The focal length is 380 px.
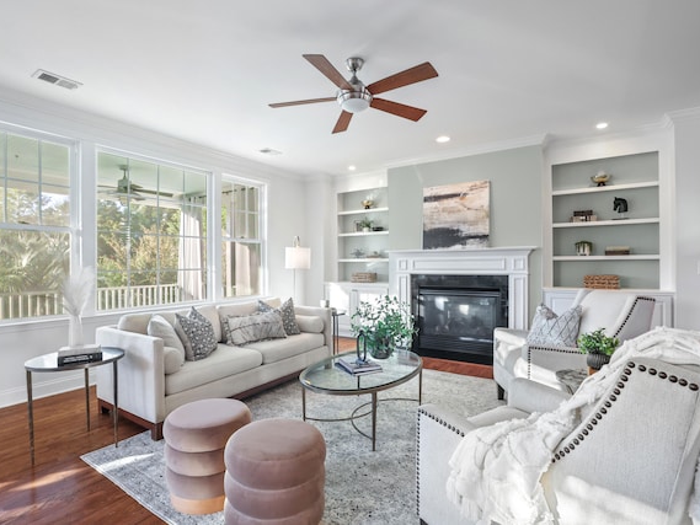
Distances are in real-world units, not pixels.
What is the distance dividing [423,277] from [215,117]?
10.7 feet

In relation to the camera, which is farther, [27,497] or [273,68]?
[273,68]

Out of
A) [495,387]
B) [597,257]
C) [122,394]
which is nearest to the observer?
[122,394]

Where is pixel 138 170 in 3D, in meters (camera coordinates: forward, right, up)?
(4.34, -2.46, 1.07)

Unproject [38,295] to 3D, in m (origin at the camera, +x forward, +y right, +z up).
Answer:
(3.50, -2.94, -0.31)

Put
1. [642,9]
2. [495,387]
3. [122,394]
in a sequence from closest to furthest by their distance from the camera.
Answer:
[642,9], [122,394], [495,387]

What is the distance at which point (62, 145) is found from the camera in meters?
3.68

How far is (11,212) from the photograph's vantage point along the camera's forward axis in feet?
11.0

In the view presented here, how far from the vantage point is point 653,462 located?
3.29 ft

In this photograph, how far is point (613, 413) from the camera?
1.05 meters

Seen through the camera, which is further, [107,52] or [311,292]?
[311,292]

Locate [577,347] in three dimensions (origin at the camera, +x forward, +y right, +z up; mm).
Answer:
(2840, 1671, -624)

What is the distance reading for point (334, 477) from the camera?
215 centimetres

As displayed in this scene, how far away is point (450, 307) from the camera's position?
5123mm

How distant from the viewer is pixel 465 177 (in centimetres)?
505

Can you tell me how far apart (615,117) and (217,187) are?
4.70m

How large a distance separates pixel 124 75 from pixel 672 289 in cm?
562

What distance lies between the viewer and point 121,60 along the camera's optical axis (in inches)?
107

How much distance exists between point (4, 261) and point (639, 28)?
17.1 feet

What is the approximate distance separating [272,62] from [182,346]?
228cm

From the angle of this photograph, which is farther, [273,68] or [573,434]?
[273,68]

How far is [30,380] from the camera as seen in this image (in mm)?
2292

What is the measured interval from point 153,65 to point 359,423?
3.09 metres
